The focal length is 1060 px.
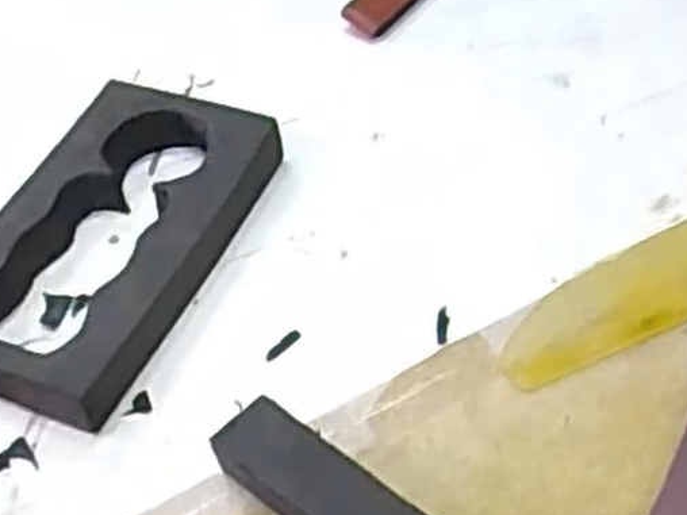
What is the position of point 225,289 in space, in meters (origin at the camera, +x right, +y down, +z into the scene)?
(-0.045, 0.013, 0.411)

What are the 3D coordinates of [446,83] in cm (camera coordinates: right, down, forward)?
(4.6, -7.7, 47.4)

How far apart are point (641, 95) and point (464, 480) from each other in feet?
0.67

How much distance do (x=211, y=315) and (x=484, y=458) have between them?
0.396 ft

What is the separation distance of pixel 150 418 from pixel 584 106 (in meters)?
0.22

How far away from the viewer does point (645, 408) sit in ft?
1.15

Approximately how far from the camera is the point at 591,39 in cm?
48.0

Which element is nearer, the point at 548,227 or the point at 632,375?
the point at 632,375

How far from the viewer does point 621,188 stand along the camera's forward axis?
1.377ft

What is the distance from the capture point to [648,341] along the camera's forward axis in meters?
0.37

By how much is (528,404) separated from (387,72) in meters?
0.19

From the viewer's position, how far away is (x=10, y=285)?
1.347ft

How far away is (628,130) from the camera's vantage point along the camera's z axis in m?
0.44

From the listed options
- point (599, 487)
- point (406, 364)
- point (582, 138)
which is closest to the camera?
point (599, 487)

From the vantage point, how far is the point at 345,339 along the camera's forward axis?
38.6 cm

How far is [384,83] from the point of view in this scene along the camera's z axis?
0.47m

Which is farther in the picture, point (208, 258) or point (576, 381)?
point (208, 258)

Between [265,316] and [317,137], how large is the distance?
10.0 cm

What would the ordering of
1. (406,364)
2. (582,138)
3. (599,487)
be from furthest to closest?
(582,138), (406,364), (599,487)

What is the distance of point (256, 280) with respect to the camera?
41.3cm

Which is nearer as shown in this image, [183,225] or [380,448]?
[380,448]

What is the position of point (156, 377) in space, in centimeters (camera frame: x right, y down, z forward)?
(-6.7, 4.3, 38.5)

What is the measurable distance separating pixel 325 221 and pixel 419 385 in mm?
92
